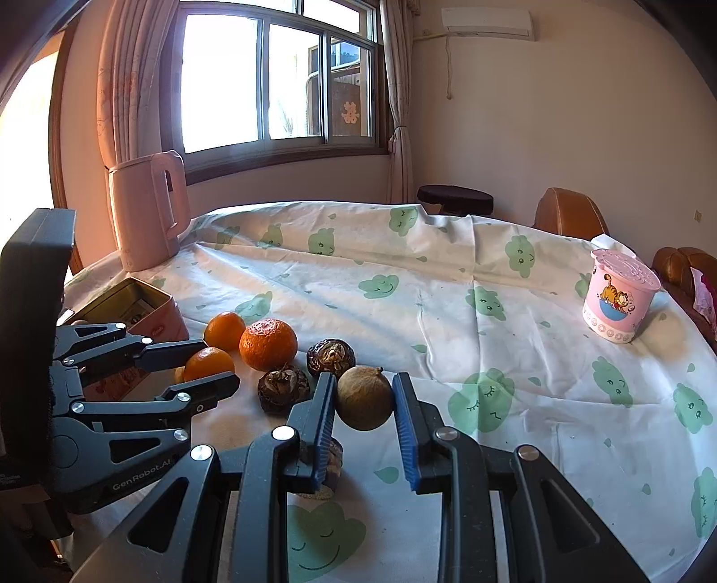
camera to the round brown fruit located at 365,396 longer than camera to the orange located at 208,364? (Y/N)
N
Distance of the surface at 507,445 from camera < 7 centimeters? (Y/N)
N
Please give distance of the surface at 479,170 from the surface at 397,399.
247.0 centimeters
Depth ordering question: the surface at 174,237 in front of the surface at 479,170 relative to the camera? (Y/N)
Y
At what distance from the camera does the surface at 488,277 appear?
33.0 centimeters
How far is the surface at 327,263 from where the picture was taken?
37.2 centimeters
